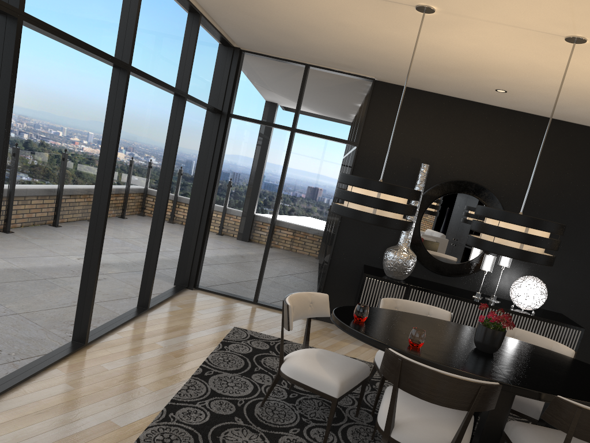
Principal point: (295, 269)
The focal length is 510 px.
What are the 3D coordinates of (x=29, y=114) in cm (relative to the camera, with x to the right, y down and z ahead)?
(-139, -81, 266)

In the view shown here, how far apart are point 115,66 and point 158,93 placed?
73cm

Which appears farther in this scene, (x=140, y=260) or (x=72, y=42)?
(x=140, y=260)

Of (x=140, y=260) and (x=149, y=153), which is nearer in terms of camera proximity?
(x=149, y=153)

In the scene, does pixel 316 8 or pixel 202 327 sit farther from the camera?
pixel 202 327

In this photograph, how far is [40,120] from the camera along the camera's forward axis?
2759 mm

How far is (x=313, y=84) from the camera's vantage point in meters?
5.53

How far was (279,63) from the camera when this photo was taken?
5.53 meters

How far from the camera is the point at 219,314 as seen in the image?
17.5 feet

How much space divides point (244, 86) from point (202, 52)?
91 centimetres

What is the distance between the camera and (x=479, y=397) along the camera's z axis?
8.65 ft

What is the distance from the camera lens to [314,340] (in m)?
5.22

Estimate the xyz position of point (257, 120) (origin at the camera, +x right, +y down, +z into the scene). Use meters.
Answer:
(-0.41, -1.65, 5.61)

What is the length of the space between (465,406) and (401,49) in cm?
285

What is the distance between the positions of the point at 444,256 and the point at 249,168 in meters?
2.40

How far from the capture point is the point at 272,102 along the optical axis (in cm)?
561

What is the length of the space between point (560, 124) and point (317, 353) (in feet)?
12.4

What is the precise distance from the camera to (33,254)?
2991 millimetres

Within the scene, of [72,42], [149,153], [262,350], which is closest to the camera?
[72,42]

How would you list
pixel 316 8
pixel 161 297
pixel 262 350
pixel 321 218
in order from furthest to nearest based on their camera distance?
pixel 321 218, pixel 161 297, pixel 262 350, pixel 316 8

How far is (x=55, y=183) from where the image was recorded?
3.03 m

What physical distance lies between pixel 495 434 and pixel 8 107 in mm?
3240

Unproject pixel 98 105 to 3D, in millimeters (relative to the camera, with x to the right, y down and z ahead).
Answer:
(-1266, -1057, 3272)
